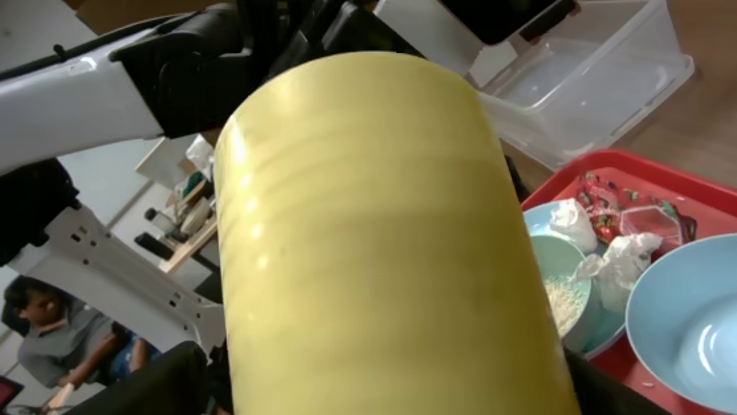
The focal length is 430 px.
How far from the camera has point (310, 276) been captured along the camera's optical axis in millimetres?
68

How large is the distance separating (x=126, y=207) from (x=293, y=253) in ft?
9.690

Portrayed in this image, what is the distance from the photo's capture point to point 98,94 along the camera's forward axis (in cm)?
25.6

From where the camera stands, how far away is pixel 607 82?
1.488ft

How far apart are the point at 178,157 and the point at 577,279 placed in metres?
2.314

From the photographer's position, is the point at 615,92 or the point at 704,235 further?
the point at 615,92

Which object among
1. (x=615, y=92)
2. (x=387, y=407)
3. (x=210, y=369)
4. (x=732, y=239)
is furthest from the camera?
(x=615, y=92)

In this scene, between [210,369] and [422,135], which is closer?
[422,135]

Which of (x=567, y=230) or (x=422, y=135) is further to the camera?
(x=567, y=230)

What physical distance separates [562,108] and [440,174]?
1.448 ft

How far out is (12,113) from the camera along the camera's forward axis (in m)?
0.274

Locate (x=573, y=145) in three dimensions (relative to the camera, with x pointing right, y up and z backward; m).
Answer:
(0.234, 0.071, -0.488)

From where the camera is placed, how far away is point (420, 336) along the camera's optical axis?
0.208 feet

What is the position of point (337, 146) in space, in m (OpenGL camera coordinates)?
(-0.005, 0.010, -0.074)

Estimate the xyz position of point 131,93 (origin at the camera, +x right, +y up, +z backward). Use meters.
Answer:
(-0.139, 0.067, -0.251)

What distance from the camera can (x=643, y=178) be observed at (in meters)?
0.419

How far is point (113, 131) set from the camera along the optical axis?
27.1 centimetres

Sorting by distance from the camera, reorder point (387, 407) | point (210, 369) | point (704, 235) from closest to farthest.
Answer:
1. point (387, 407)
2. point (704, 235)
3. point (210, 369)

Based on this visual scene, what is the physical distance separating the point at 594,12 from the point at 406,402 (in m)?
0.645

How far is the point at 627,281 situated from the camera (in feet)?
1.091

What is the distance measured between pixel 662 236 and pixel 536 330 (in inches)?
12.60

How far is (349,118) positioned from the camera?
0.076 metres

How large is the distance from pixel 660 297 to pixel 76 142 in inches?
16.34
